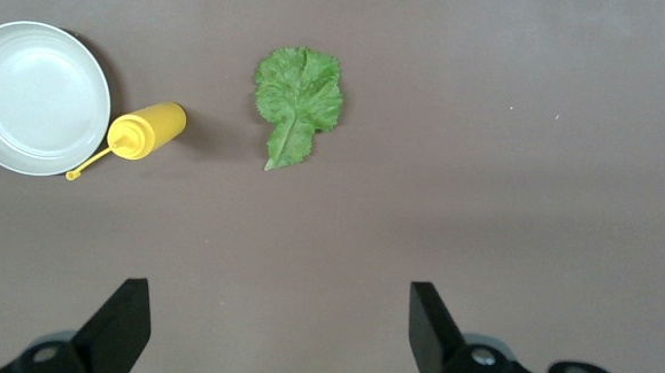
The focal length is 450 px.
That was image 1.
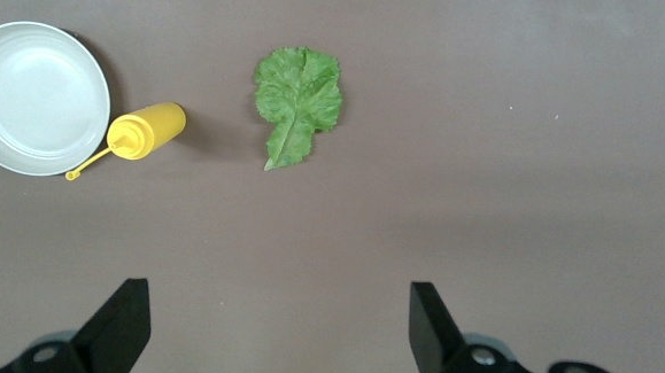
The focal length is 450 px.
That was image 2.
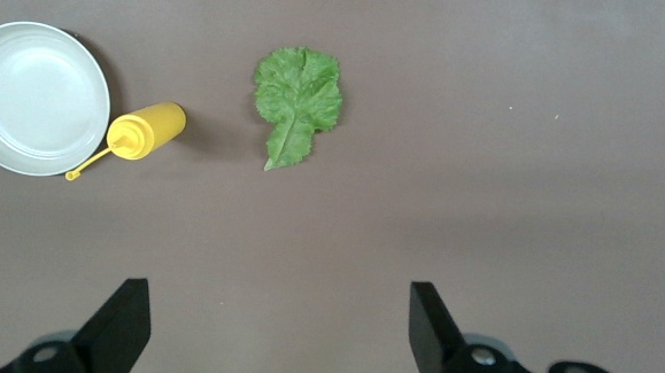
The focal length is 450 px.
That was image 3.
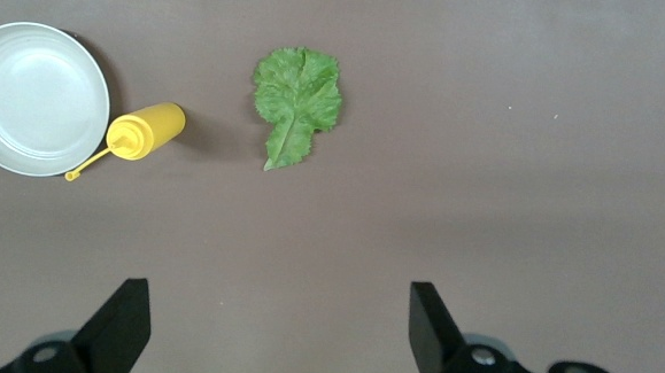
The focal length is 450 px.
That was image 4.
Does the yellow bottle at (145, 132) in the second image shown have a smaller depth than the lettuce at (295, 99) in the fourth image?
Yes

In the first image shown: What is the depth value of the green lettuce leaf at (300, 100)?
56.9 cm

